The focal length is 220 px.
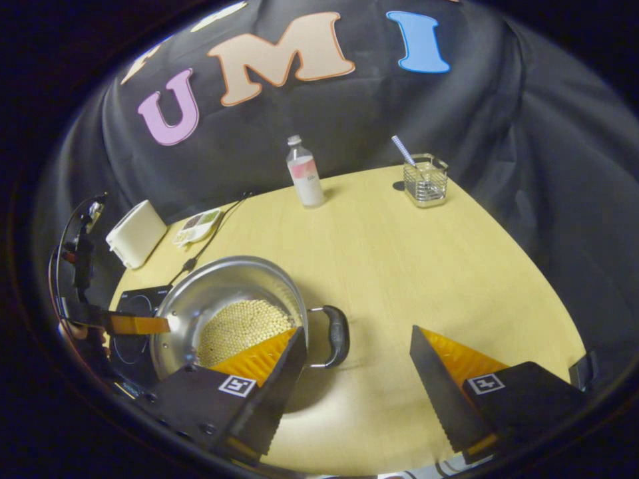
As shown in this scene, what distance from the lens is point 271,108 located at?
49.6 cm

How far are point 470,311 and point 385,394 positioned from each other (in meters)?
0.165

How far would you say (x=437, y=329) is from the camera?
218 mm

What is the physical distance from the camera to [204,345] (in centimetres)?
27.8

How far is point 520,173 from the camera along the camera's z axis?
0.472 metres

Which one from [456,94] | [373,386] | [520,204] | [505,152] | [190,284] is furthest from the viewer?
[520,204]

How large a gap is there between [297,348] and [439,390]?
3.59 inches

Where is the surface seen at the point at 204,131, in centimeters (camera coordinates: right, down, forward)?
(-38.5, -38.2, 52.8)

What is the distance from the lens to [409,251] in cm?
33.8

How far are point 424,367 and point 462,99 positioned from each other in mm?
714

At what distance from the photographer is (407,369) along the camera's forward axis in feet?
0.631

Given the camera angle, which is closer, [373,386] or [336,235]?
[373,386]

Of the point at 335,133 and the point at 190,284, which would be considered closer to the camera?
the point at 190,284

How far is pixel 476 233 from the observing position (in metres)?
0.318

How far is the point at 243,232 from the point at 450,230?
481 mm

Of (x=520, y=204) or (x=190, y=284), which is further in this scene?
(x=520, y=204)

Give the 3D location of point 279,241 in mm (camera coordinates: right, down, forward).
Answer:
(-88, 5, 462)

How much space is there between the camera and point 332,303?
305 millimetres

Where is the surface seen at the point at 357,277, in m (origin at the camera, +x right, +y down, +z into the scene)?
(0.058, 0.068, 0.328)

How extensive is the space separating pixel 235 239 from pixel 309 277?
272 millimetres

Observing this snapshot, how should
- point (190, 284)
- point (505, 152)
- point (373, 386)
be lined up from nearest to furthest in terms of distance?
point (373, 386) < point (190, 284) < point (505, 152)

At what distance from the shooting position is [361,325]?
26.1cm

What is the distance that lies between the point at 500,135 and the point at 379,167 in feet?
1.525
